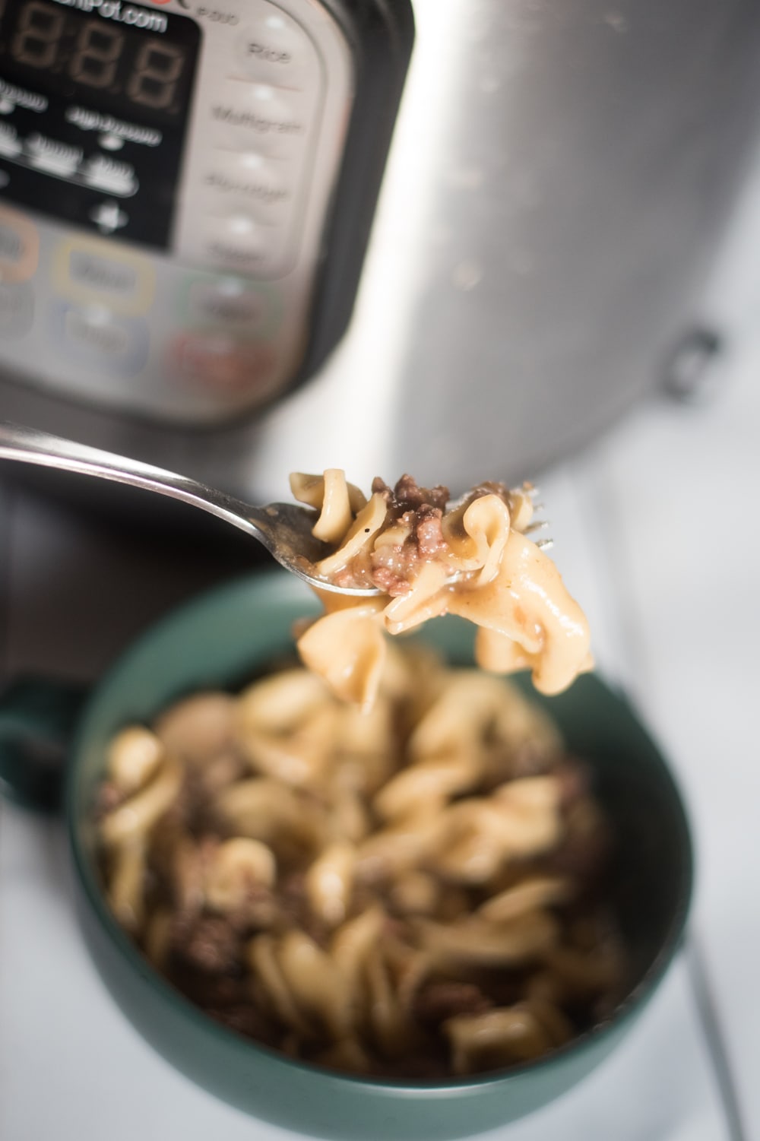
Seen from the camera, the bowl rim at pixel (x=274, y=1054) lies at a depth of 348 millimetres.
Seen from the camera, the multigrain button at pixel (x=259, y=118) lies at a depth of 362 millimetres.
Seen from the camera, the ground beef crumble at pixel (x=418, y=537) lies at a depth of 354 millimetres.
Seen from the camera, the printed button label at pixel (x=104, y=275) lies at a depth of 395 millimetres.
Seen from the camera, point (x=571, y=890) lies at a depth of 431 millimetres.
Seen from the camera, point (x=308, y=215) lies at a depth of 376 millimetres.
